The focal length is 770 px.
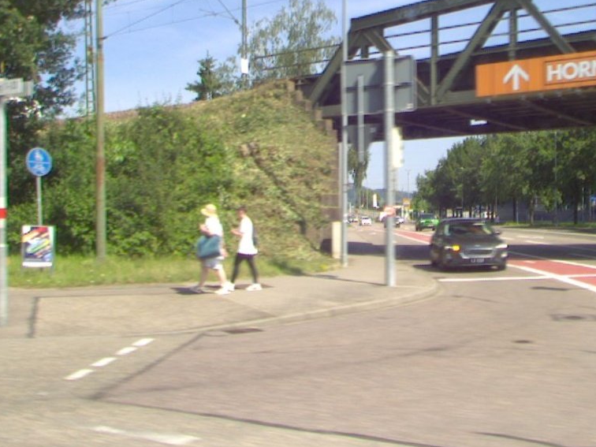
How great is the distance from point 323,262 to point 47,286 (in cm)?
700

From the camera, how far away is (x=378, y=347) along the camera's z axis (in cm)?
895

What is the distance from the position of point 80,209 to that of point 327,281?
10606mm

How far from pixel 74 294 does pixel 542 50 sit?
1751 centimetres

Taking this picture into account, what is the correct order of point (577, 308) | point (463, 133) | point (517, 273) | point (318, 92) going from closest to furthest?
1. point (577, 308)
2. point (517, 273)
3. point (318, 92)
4. point (463, 133)

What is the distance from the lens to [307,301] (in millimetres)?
12886

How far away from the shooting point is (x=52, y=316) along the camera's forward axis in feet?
39.6

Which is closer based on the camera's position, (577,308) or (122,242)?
(577,308)

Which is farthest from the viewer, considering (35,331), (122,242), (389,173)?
(122,242)

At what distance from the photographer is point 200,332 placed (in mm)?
10596

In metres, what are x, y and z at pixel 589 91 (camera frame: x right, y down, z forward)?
(9.06, -3.95, 23.58)

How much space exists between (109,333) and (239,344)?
208 centimetres

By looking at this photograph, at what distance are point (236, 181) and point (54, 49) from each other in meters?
9.08

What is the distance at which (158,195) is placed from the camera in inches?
850

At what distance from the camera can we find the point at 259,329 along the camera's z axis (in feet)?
35.7

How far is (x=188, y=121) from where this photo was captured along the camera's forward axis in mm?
26427

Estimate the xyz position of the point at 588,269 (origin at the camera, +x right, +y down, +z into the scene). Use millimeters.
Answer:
(7786, 1168, 20382)

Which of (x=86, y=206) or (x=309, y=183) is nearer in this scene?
(x=86, y=206)

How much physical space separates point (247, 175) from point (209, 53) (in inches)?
1696

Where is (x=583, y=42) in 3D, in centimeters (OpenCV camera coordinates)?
(914, -556, 2425)

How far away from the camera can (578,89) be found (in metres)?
23.7

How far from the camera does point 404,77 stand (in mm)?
15671

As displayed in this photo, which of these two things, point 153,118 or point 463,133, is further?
point 463,133
